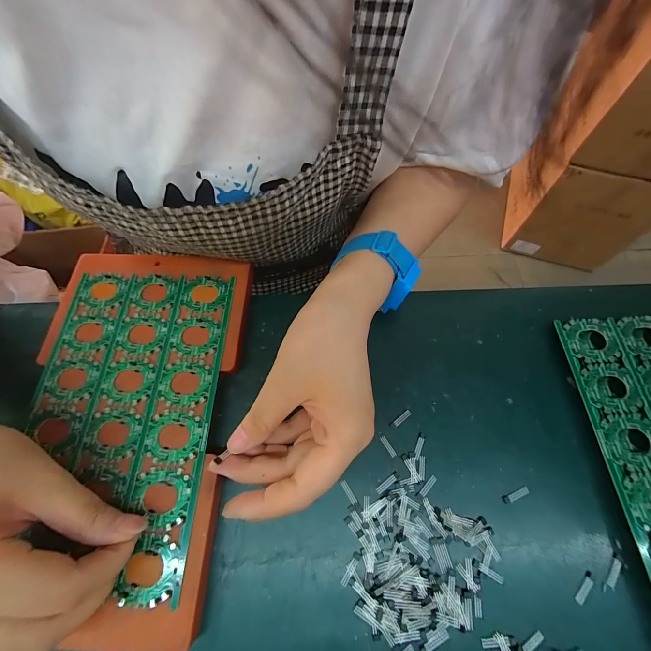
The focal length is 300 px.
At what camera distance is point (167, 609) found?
0.160 m

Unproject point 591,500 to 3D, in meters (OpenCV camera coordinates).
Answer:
(0.163, 0.108, 0.186)

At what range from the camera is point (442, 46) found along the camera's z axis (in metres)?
0.154

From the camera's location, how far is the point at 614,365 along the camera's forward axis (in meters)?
0.214

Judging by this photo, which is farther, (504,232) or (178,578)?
(504,232)

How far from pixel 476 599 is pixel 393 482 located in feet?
0.236

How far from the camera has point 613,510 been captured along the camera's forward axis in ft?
0.599

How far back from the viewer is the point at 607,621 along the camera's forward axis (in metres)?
0.167

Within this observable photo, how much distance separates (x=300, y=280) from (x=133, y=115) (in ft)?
0.639

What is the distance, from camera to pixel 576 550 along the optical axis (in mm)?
178

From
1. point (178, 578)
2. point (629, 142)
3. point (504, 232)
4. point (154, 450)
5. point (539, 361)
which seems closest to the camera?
point (178, 578)

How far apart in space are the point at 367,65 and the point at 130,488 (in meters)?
0.264

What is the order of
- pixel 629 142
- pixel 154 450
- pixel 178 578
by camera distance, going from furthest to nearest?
1. pixel 629 142
2. pixel 154 450
3. pixel 178 578

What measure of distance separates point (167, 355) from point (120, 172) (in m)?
0.117

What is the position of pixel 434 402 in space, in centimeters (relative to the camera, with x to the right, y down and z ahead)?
(7.7, 5.5, 21.5)

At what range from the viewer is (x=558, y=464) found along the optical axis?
0.195 meters

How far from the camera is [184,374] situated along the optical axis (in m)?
0.211

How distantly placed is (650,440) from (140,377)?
34.1cm

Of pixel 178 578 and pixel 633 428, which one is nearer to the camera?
pixel 178 578

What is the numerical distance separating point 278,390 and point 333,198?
13.1 cm

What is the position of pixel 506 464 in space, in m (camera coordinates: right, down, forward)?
(0.118, 0.091, 0.199)

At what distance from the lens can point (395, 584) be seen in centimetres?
17.3
